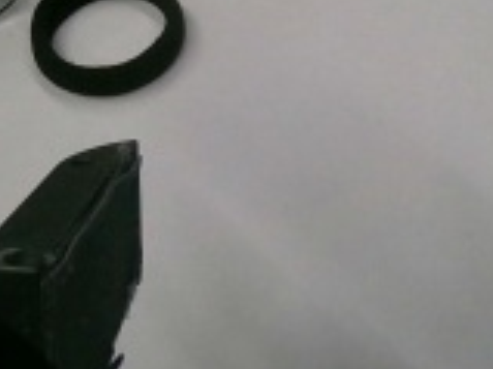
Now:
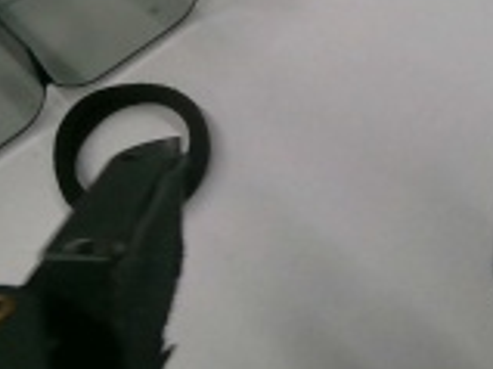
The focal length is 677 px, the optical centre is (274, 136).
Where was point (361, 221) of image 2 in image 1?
[327, 100]
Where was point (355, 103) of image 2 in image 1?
[325, 6]
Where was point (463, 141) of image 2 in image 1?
[425, 40]
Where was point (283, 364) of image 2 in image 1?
[250, 214]
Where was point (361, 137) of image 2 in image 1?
[330, 33]
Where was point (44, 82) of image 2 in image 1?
out of view
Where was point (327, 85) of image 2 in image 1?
out of view
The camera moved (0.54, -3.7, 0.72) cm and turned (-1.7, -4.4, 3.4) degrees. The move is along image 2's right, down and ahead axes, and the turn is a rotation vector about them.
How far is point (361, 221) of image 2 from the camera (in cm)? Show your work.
In image 1: (327, 100)
Lens distortion: small
Corrected for the turn = (327, 100) rotated by (1.7, 4.4, -3.4) degrees = (377, 75)
Parallax in y = 75 - 221 = -146 px
Pixels from centre = 75 - 136 = -61 px
Depth = (focal length × move down - pixels from centre × move ahead) / parallax = (677 × (-3.7) - (-61) × 0.72) / (-146) = (-2504.9 - (-43.92)) / (-146) = -2460.98 / (-146) = 16.9 cm
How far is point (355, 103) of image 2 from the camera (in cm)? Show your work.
In image 1: (325, 6)
Lens distortion: small
Corrected for the turn = (325, 6) rotated by (1.7, 4.4, -3.4) degrees = (370, -21)
Parallax in y = -21 - 103 = -124 px
Pixels from centre = -21 - 136 = -157 px
Depth = (focal length × move down - pixels from centre × move ahead) / parallax = (677 × (-3.7) - (-157) × 0.72) / (-124) = (-2504.9 - (-113.04)) / (-124) = -2391.86 / (-124) = 19.3 cm
